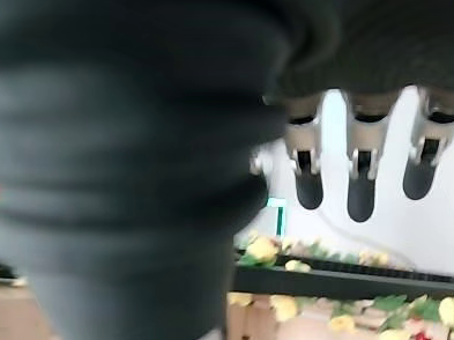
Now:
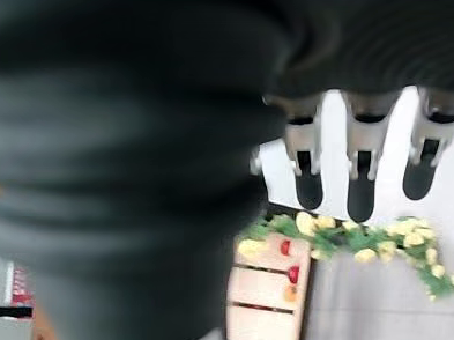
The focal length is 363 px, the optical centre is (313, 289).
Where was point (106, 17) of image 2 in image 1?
on the gripper
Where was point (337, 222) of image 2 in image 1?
out of view
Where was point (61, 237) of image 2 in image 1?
on the gripper
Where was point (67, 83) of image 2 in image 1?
on the gripper
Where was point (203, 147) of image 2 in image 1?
on the gripper
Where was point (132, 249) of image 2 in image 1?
on the gripper
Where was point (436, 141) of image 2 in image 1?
on the gripper
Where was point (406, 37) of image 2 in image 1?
on the gripper
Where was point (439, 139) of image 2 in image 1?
on the gripper
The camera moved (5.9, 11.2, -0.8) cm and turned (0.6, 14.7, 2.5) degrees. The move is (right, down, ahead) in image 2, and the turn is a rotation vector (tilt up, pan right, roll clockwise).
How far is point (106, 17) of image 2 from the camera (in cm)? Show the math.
In image 1: it moves with the camera, so can't triangulate
Depth by eye ≈ 4.0 cm
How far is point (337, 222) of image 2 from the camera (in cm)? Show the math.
In image 1: out of view, so can't triangulate
Depth by eye ≈ 56.9 cm
